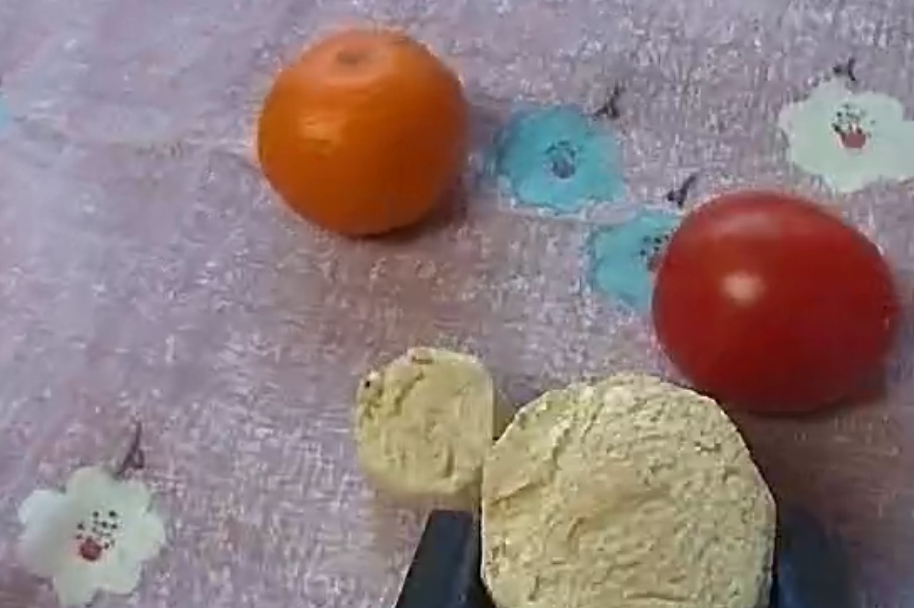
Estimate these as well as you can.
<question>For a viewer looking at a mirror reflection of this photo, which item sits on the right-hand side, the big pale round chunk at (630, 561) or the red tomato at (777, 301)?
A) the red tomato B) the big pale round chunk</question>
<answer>B</answer>
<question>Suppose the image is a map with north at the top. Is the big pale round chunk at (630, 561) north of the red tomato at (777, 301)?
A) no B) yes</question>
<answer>A</answer>
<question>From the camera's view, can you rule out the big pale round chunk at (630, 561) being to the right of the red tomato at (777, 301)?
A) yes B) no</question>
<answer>A</answer>
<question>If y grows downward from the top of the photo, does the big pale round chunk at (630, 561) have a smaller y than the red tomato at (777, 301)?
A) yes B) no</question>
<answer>B</answer>
